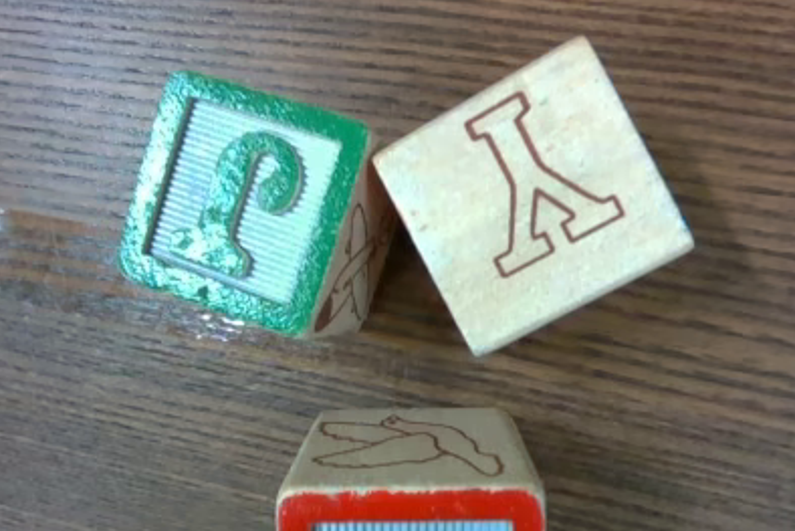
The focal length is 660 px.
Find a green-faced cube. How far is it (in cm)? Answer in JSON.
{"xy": [261, 223], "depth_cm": 8.7}
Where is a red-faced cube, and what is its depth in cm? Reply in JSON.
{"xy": [412, 495], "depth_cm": 7.2}
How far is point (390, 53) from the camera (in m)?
0.11
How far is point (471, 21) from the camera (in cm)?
11.0
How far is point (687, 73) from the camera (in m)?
0.10
